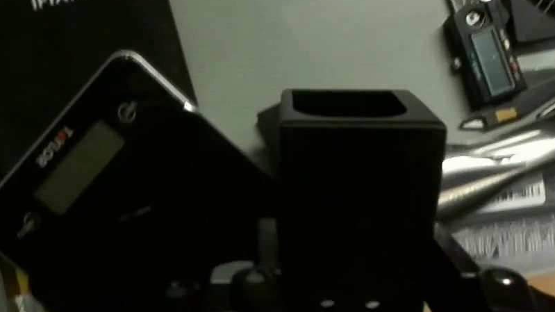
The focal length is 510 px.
For this photo, is the held block at (359, 206) or the IFIXIT case at (73, 33) closer to the camera? Use a full sentence.
Of the held block at (359, 206) and the IFIXIT case at (73, 33), the lower depth value goes to the held block.
please estimate depth for the spot at pixel (266, 42)
Use a full sentence.
The estimated depth of the spot at pixel (266, 42) from the camera is 34.0 cm.
Give an estimate of the distance between the held block at (359, 206) and the spot at pixel (94, 59). Use a full sentence.
A straight line from the held block at (359, 206) to the spot at pixel (94, 59) would be 22.9 cm long.
Could you tell me how far apart the IFIXIT case at (73, 33) and the spot at pixel (363, 55) really are? Use a full sentence.
A string stretched from the IFIXIT case at (73, 33) to the spot at pixel (363, 55) would measure 18.3 cm.
Find the distance between the spot at pixel (94, 59) and the camera. Use a full sentence.
From where the picture was taken, the spot at pixel (94, 59) is about 31.2 cm away.
How far is the spot at pixel (517, 39) from me, looking through this camera? Use a full sentence.
Along the camera's viewing axis, the spot at pixel (517, 39) is 33.2 cm out.
Tell me the distance from the viewpoint to the spot at pixel (7, 149). Use a full sentence.
Seen from the camera, the spot at pixel (7, 149) lies at a depth of 31.1 cm.
What's the 3D distance the spot at pixel (110, 39) to the spot at pixel (266, 42)? Use a full sentence.
The straight-line distance between the spot at pixel (110, 39) and the spot at pixel (266, 42) is 9.9 cm.
